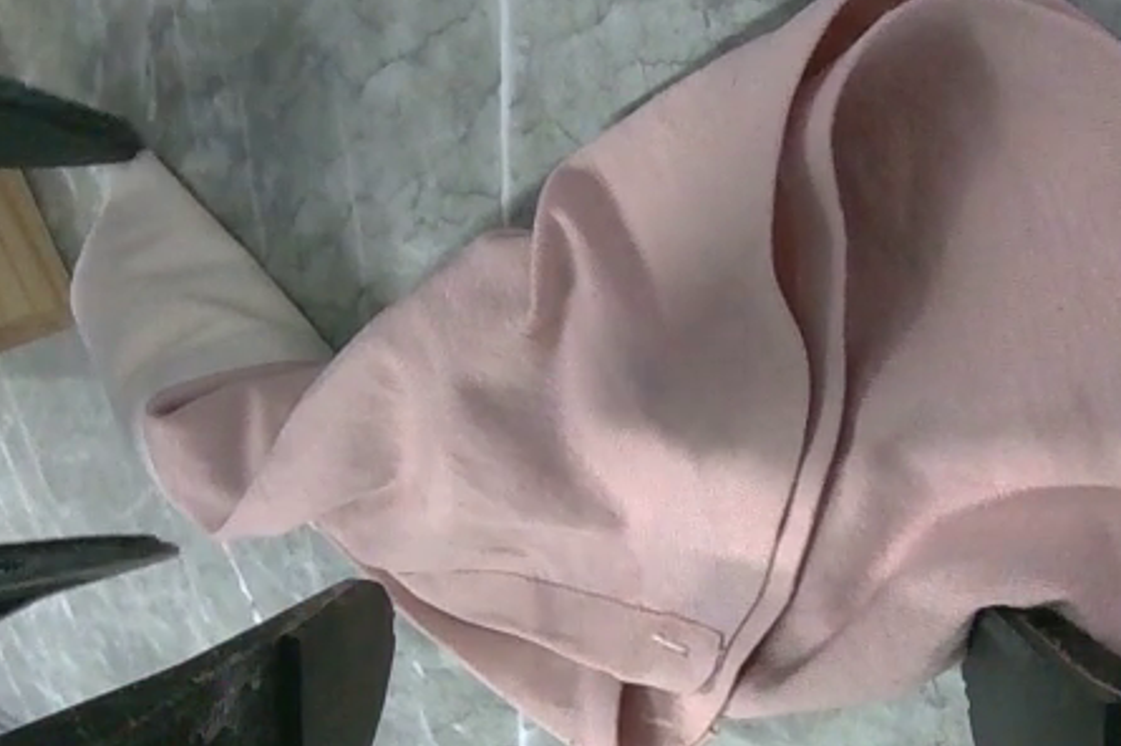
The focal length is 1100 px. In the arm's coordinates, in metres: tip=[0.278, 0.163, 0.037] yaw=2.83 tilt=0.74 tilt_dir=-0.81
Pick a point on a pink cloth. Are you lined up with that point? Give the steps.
Pink cloth: pixel (890, 366)
Going straight down, the gripper lands at: (724, 576)
Offset right in the picture ≈ 0.021 m
Offset up in the picture ≈ 0.036 m
Picture right, in the arm's axes = (cos(yaw), sin(yaw)) = (cos(2.83), sin(2.83)) = (-0.952, 0.307)
Picture up, in the arm's axes = (-sin(yaw), cos(yaw)) = (-0.307, -0.952)
Move = offset right · picture right + offset up · picture up = 0.021 · (-0.952, 0.307) + 0.036 · (-0.307, -0.952) = (-0.031, -0.028) m
Goal = tip + move = (0.278, 0.163) + (-0.031, -0.028) = (0.247, 0.135) m
Distance to move = √((-0.031)² + (-0.028)²) = 0.042 m
Lined up (within 0.02 m)? 0.042 ≥ 0.02, so no
